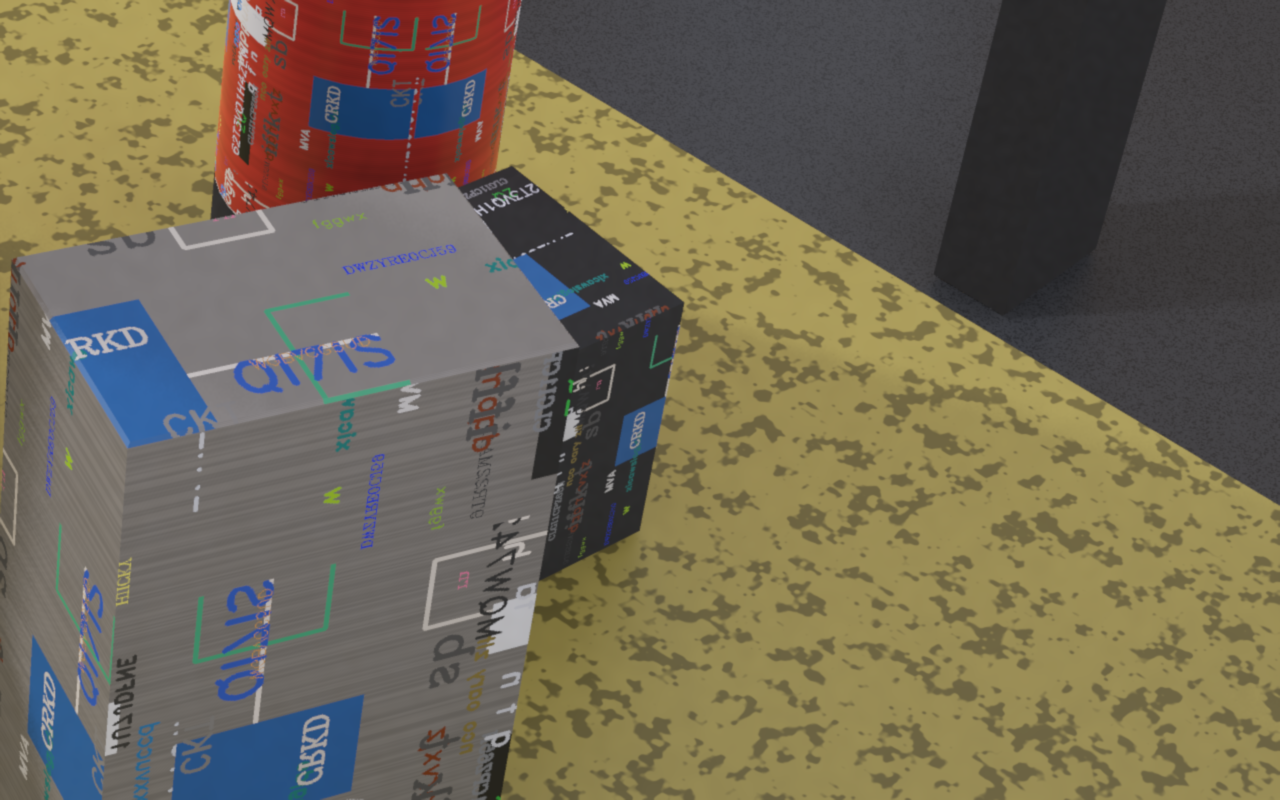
* **the surface at (289, 213)–the surface at (1155, 313) distance:** 1.94 m
* **sensor-to-surface at (289, 213) distance:** 0.73 m
* **line length the surface at (279, 563) to the surface at (218, 645):** 0.02 m
* **range offset the surface at (520, 20) behind the surface at (218, 645):** 2.07 m
* **est. distance the surface at (463, 636) to the surface at (520, 20):** 2.07 m
* **the surface at (279, 563) observed depth:** 0.71 m
